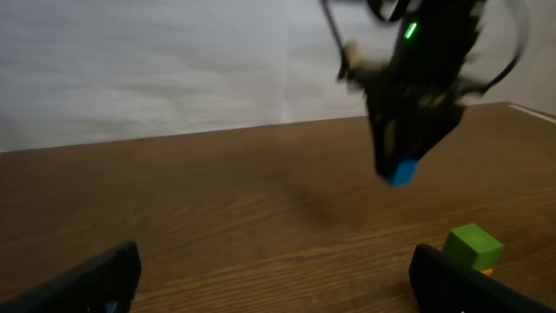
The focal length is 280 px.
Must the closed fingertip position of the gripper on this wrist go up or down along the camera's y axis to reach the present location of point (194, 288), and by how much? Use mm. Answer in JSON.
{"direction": "down", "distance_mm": 100}

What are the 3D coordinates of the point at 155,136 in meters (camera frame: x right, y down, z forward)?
(-0.252, -0.046, 0.612)

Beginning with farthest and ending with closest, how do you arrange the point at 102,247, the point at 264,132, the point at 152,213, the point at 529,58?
the point at 529,58 > the point at 264,132 > the point at 152,213 > the point at 102,247

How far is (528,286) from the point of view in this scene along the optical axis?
301mm

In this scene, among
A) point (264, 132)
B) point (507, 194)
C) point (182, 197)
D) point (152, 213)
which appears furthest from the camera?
point (264, 132)

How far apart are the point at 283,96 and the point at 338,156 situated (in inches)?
8.11

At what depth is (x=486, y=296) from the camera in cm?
6.3

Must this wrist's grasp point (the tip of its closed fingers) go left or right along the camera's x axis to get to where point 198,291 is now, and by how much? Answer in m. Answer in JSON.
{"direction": "left", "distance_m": 0.075}

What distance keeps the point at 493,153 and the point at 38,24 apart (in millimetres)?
883

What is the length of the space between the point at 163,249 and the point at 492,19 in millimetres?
943

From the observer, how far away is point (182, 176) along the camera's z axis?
476 millimetres

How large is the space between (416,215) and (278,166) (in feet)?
0.767

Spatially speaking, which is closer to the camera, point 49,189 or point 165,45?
point 49,189

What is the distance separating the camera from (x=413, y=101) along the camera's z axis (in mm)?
221

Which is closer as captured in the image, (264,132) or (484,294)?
(484,294)

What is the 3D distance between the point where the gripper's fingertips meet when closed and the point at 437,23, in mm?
213

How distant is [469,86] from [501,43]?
792 mm

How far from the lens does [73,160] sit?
51.0 cm

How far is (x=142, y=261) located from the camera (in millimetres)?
317

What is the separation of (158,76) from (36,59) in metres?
0.196

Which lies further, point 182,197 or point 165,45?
point 165,45

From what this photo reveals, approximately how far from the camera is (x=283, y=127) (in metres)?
0.678

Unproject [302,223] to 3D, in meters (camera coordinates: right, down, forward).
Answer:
(0.042, 0.089, 0.382)

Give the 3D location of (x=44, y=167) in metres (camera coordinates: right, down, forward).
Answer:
(-0.396, 0.018, 0.486)

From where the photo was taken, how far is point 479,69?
0.808 meters

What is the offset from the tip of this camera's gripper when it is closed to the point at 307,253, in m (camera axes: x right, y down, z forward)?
(0.042, 0.079, 0.238)

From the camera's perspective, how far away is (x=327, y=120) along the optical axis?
72.2 cm
